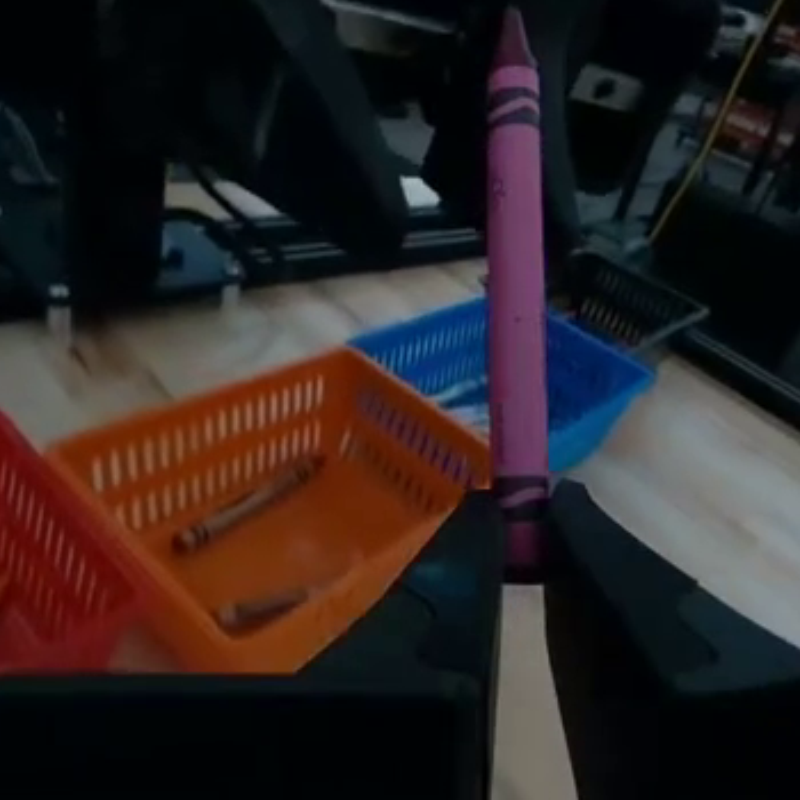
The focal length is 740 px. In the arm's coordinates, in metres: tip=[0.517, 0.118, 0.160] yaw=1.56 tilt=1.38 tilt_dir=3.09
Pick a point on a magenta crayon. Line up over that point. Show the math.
Magenta crayon: at (513, 220)
Going straight down, the gripper lands at: (519, 517)
Gap right in the picture: about -0.009 m
Gap up in the picture: about 0.022 m
Picture right, in the arm's axes = (cos(yaw), sin(yaw)) = (cos(1.56), sin(1.56)) = (0.011, 1.000)
Picture up, in the arm's axes = (-sin(yaw), cos(yaw)) = (-1.000, 0.011)
Move = gap right * picture right + gap up * picture up = -0.009 * (0.011, 1.000) + 0.022 * (-1.000, 0.011) = (-0.022, -0.009) m
Target = tip + move = (0.517, 0.118) + (-0.022, -0.009) = (0.495, 0.109) m
Length of the move = sqrt((-0.022)^2 + (-0.009)^2) = 0.024 m
Already lined up (within 0.02 m)? 0.024 >= 0.02, so no
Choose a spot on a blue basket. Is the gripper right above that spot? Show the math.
Blue basket: at (430, 350)
Going straight down, the gripper lands at: (519, 517)
Gap right in the picture: about 0.009 m (measured parallel to the ground, though from here the point appears left of the landing spot)
Gap up in the picture: about 0.295 m
Picture right, in the arm's axes = (cos(yaw), sin(yaw)) = (cos(1.56), sin(1.56)) = (0.011, 1.000)
Picture up, in the arm's axes = (-sin(yaw), cos(yaw)) = (-1.000, 0.011)
Move = gap right * picture right + gap up * picture up = 0.009 * (0.011, 1.000) + 0.295 * (-1.000, 0.011) = (-0.295, 0.012) m
Target = tip + move = (0.517, 0.118) + (-0.295, 0.012) = (0.222, 0.130) m
Length of the move = sqrt((-0.295)^2 + 0.012^2) = 0.295 m
Lined up (within 0.02 m)? 0.295 >= 0.02, so no
